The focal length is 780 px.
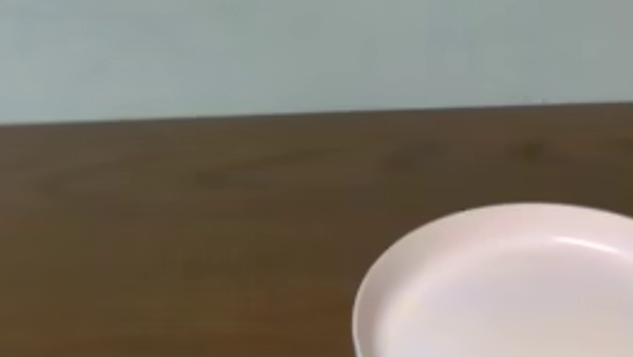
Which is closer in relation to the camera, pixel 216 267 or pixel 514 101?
pixel 216 267

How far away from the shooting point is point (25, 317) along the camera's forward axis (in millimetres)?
418

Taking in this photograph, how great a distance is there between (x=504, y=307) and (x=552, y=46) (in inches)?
11.24

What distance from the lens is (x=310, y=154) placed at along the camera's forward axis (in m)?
0.556

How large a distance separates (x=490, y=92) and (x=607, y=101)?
95mm

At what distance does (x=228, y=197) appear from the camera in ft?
1.683

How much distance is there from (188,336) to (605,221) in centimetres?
21.9

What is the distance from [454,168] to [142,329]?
0.231 meters

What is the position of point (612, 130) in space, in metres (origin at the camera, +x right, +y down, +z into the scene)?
(0.219, -0.036, 0.552)

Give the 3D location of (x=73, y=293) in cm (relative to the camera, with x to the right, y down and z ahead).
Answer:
(-12.8, 6.2, 43.4)

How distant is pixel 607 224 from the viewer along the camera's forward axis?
385mm

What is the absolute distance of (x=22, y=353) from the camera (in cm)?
39.3

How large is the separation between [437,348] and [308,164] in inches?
8.85

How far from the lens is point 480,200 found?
1.580ft

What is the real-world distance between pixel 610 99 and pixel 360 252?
10.96 inches

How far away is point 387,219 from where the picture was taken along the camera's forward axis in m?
0.471

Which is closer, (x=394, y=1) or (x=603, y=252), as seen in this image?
(x=603, y=252)

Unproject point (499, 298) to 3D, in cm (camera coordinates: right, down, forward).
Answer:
(9.0, 5.8, 36.7)

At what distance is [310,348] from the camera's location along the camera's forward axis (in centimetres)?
37.3

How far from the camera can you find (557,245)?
38.8 cm
